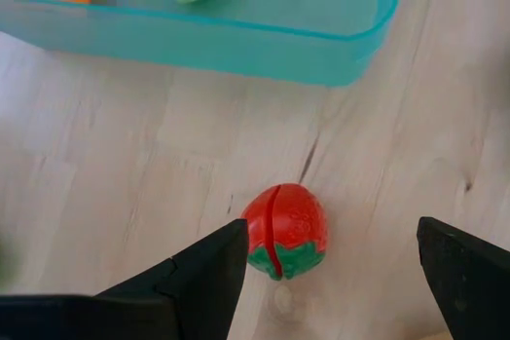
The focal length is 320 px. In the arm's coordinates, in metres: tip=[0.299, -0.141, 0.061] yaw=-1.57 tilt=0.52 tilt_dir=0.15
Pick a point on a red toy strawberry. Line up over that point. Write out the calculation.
Red toy strawberry: pixel (284, 214)
Going straight down, the gripper lands at: (325, 233)
Error right in the image ≈ -0.018 m
Error up in the image ≈ 0.008 m
Image right, in the arm's axes = (cos(yaw), sin(yaw)) = (cos(-1.57), sin(-1.57)) = (0.001, -1.000)
Image up, in the arm's axes = (-sin(yaw), cos(yaw)) = (1.000, 0.001)
Move = error right × image right + error up × image up = -0.018 × (0.001, -1.000) + 0.008 × (1.000, 0.001) = (0.008, 0.018) m
New position = tip + move = (0.299, -0.141) + (0.008, 0.018) = (0.307, -0.123) m
Distance to move = √(0.008² + 0.018²) = 0.01970 m
Lined up before the move (within 0.02 m)? 0.01970 < 0.02, so yes
